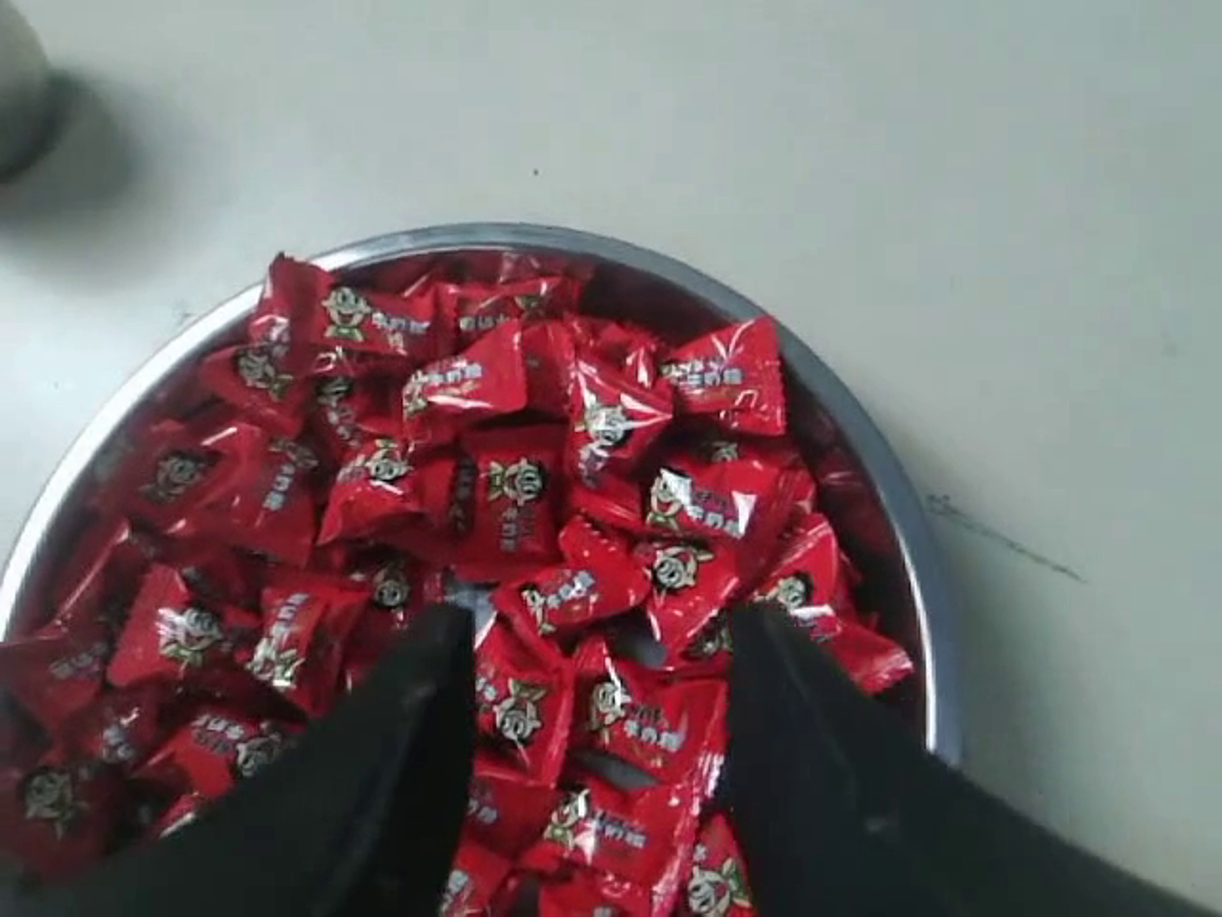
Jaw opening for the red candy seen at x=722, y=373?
1.0 inches
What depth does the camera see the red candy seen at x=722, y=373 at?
9.3 inches
